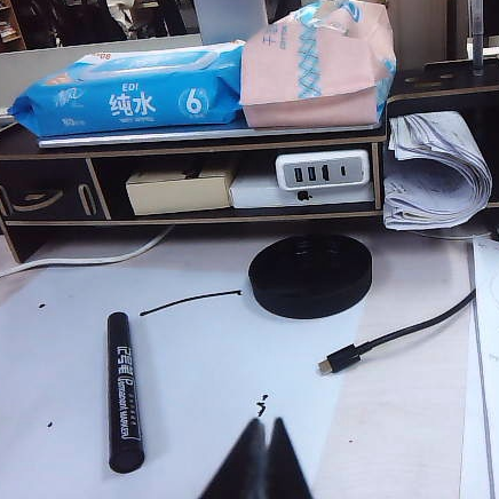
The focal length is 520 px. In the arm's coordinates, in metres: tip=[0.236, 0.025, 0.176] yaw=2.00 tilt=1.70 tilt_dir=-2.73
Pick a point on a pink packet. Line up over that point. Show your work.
Pink packet: at (318, 58)
Going straight down, the gripper lands: below the picture
Gap right in the picture: about 0.005 m
Gap up in the picture: about 0.347 m
Picture right, in the arm's axes = (cos(yaw), sin(yaw)) = (cos(2.00), sin(2.00)) = (-0.416, 0.909)
Picture up, in the arm's axes = (-sin(yaw), cos(yaw)) = (-0.909, -0.416)
Move = gap right * picture right + gap up * picture up = 0.005 * (-0.416, 0.909) + 0.347 * (-0.909, -0.416) = (-0.318, -0.140) m
Target = tip + move = (0.236, 0.025) + (-0.318, -0.140) = (-0.082, -0.115) m
Distance to move = sqrt((-0.318)^2 + (-0.140)^2) = 0.347 m
Lined up before moving (within 0.02 m)? 0.347 >= 0.02, so no
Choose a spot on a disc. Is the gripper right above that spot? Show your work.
Disc: at (310, 276)
Going straight down, the gripper lands: below the picture
Gap right in the picture: about -0.018 m
Gap up in the picture: about 0.288 m
Picture right, in the arm's axes = (cos(yaw), sin(yaw)) = (cos(2.00), sin(2.00)) = (-0.416, 0.909)
Picture up, in the arm's axes = (-sin(yaw), cos(yaw)) = (-0.909, -0.416)
Move = gap right * picture right + gap up * picture up = -0.018 * (-0.416, 0.909) + 0.288 * (-0.909, -0.416) = (-0.254, -0.136) m
Target = tip + move = (0.236, 0.025) + (-0.254, -0.136) = (-0.018, -0.111) m
Distance to move = sqrt((-0.254)^2 + (-0.136)^2) = 0.288 m
Lined up (within 0.02 m)? 0.288 >= 0.02, so no
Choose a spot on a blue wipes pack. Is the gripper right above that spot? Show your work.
Blue wipes pack: at (131, 92)
Going straight down, the gripper lands: below the picture
Gap right in the picture: about -0.150 m
Gap up in the picture: about 0.356 m
Picture right, in the arm's axes = (cos(yaw), sin(yaw)) = (cos(2.00), sin(2.00)) = (-0.416, 0.909)
Picture up, in the arm's axes = (-sin(yaw), cos(yaw)) = (-0.909, -0.416)
Move = gap right * picture right + gap up * picture up = -0.150 * (-0.416, 0.909) + 0.356 * (-0.909, -0.416) = (-0.261, -0.284) m
Target = tip + move = (0.236, 0.025) + (-0.261, -0.284) = (-0.025, -0.259) m
Distance to move = sqrt((-0.261)^2 + (-0.284)^2) = 0.386 m
Lined up (within 0.02 m)? 0.386 >= 0.02, so no
